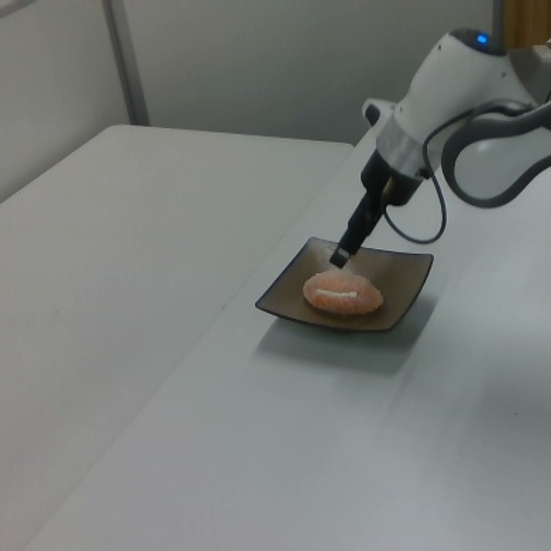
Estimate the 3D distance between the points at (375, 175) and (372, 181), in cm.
0.9
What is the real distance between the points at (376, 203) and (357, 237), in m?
0.05
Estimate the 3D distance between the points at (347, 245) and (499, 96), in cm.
26.8
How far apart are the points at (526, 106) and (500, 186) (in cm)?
12.6
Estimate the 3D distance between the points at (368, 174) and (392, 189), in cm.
3.9
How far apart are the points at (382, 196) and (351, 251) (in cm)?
8.2
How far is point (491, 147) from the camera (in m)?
0.93
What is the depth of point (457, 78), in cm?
98.5
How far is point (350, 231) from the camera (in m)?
1.11
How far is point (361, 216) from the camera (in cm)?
109.8
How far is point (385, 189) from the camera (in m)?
1.10
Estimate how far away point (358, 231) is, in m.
1.11
